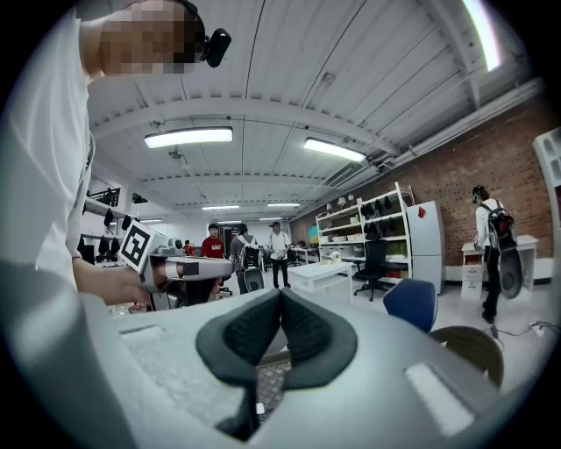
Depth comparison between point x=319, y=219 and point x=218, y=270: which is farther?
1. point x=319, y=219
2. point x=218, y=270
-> 1. point x=319, y=219
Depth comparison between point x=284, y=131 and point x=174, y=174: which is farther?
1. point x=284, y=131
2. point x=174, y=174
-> 2. point x=174, y=174
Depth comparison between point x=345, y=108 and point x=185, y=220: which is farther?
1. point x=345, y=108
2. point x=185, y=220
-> 2. point x=185, y=220
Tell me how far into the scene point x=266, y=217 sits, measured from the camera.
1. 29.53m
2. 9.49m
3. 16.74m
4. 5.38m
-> 4. 5.38m
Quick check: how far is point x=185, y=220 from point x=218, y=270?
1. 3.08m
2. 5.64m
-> 2. 5.64m
